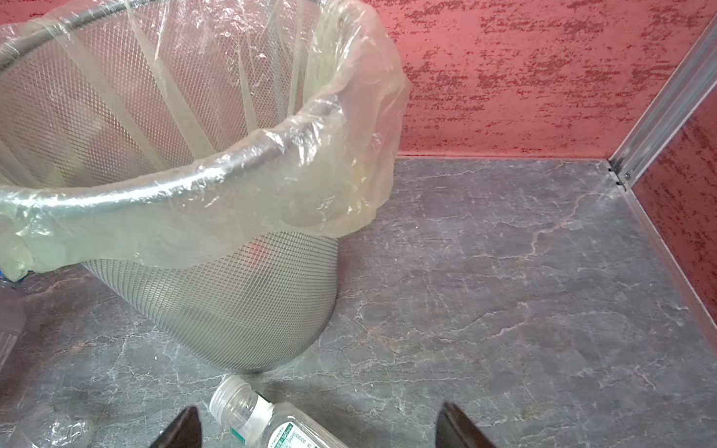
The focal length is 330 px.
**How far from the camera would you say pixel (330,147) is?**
About 157 millimeters from the camera.

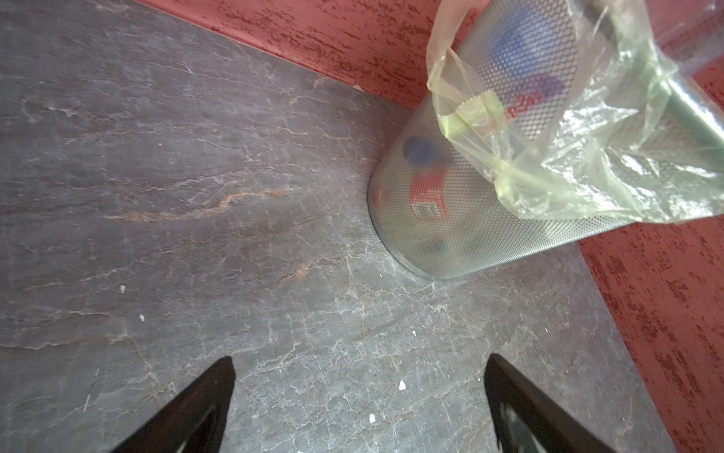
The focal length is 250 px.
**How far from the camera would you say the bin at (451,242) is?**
About 295 millimeters from the camera.

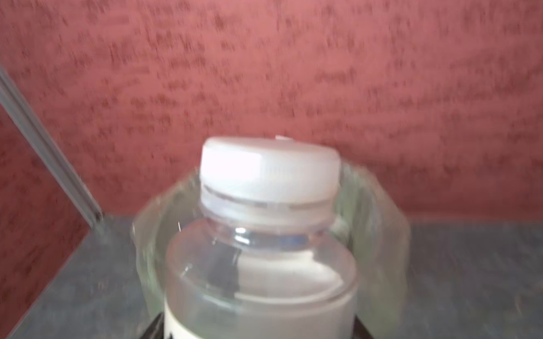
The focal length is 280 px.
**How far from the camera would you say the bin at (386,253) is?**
About 259 millimeters from the camera.

